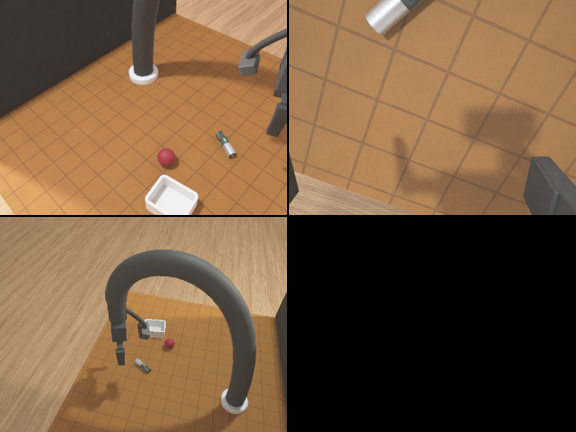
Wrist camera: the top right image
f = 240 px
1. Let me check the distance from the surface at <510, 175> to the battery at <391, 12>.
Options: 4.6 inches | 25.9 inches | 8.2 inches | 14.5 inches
8.2 inches
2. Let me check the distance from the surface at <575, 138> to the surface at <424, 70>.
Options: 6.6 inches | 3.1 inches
6.6 inches
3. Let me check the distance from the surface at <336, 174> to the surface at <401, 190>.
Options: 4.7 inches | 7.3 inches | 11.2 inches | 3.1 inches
3.1 inches
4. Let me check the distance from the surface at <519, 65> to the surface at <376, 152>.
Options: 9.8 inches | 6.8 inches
6.8 inches
